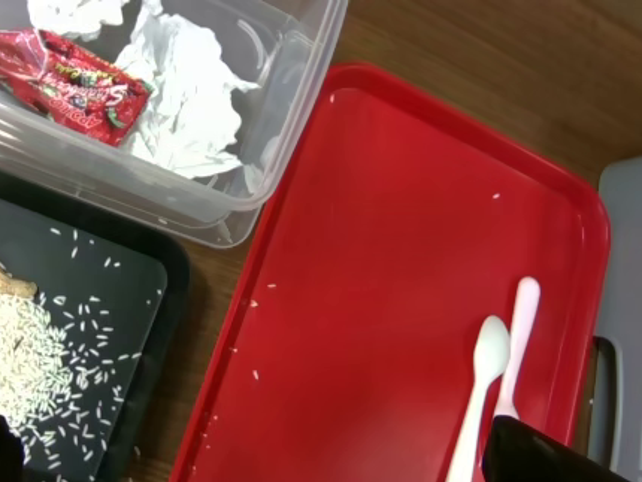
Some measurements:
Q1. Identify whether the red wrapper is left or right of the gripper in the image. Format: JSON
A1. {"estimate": "left"}

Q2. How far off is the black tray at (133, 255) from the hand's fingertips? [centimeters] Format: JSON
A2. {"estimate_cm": 24.2}

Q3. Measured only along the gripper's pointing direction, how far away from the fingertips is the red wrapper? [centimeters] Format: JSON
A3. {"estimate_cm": 24.9}

